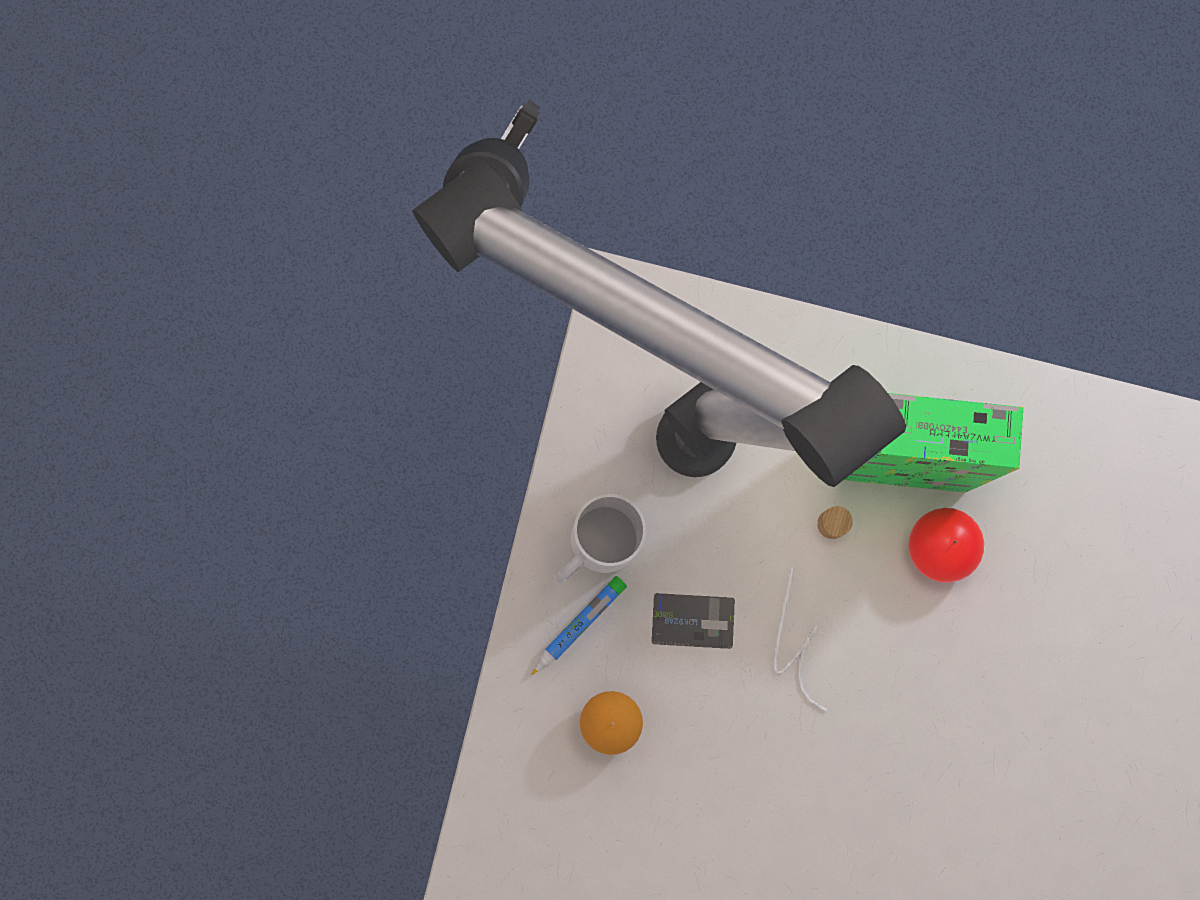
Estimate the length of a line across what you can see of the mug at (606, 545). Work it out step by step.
Actual span ≈ 7.1 cm
Edge pixels: (571, 533), (634, 555)
Span in the image = √((634 − 571)² + (555 − 533)²) = 67 px
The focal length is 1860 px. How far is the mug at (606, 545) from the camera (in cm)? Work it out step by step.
Distance from the camera = focal length × actual span / span in the image = 1860 × 7.1 / 67 = 197.1 cm
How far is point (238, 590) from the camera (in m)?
2.841
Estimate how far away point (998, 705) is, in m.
1.969
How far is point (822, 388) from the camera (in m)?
1.394
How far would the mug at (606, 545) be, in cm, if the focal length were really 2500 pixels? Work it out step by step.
Distance from the camera = focal length × actual span / span in the image = 2500 × 7.1 / 67 = 264.9 cm
